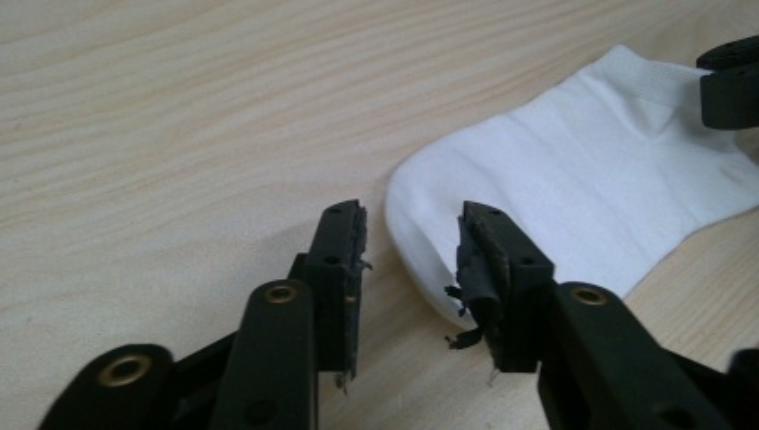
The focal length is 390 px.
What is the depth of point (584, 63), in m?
0.195
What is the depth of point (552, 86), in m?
0.181
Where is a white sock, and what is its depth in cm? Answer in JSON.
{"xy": [598, 163], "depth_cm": 16.4}
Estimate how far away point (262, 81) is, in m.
0.148
